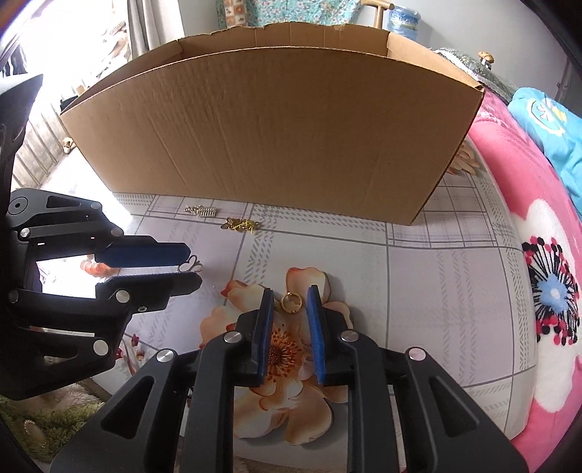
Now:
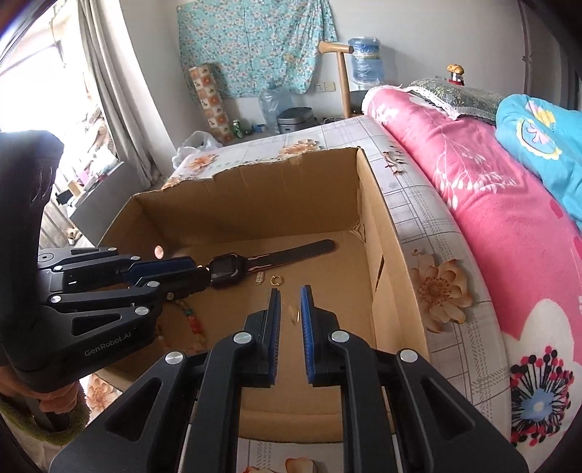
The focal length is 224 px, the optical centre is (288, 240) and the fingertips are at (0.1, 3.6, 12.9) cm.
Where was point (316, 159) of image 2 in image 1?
[354, 32]
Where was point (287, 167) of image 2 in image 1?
[330, 31]
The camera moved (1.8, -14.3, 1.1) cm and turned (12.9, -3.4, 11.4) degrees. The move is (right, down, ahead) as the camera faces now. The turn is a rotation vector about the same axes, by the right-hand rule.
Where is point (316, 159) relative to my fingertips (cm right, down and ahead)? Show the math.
In image 1: (354, 32)
Lens distortion: too large to triangulate
Estimated depth ≈ 21.2 cm
Right of the camera ≈ 2.8 cm
Down from the camera ≈ -8.0 cm
Offset = (right, down, depth) - fingertips = (2.8, -8.0, 21.2) - (0.1, 3.6, 12.9) = (2.7, -11.6, 8.3) cm
Between the fingers? no
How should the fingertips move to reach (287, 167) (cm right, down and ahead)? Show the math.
In image 1: (330, 31)
Lens distortion: too large to triangulate
Estimated depth ≈ 22.2 cm
Right of the camera ≈ -0.1 cm
Down from the camera ≈ -7.5 cm
Offset = (right, down, depth) - fingertips = (-0.1, -7.5, 22.2) - (0.1, 3.6, 12.9) = (-0.2, -11.1, 9.3) cm
Between the fingers? no
